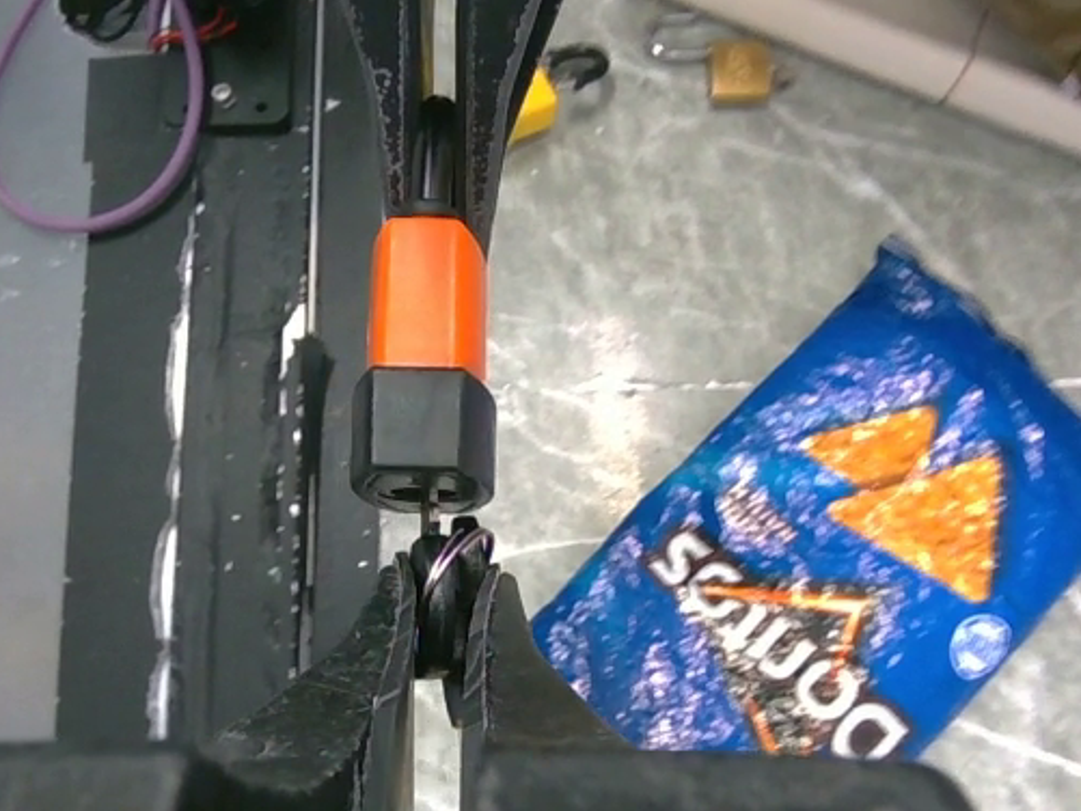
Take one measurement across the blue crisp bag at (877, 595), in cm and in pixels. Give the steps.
Real span: about 16.2 cm
Edge pixels: (711, 437), (976, 688)
Apparent span = sqrt((976 - 711)^2 + (688 - 437)^2) = 365 px
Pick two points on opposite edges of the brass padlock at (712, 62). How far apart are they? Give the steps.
Real span: about 7.7 cm
Edge pixels: (650, 36), (775, 89)
Apparent span = sqrt((775 - 650)^2 + (89 - 36)^2) = 136 px
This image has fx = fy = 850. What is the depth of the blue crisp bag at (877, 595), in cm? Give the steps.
Depth = focal length * real span / apparent span = 850 * 16.2 / 365 = 37.7 cm
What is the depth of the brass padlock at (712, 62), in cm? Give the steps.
Depth = focal length * real span / apparent span = 850 * 7.7 / 136 = 48.1 cm
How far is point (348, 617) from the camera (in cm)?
41.9
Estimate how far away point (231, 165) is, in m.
0.464
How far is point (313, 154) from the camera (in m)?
0.468
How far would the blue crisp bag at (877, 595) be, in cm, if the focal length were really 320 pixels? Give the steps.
Depth = focal length * real span / apparent span = 320 * 16.2 / 365 = 14.2 cm
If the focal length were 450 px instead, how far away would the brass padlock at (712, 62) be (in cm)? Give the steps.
Depth = focal length * real span / apparent span = 450 * 7.7 / 136 = 25.5 cm
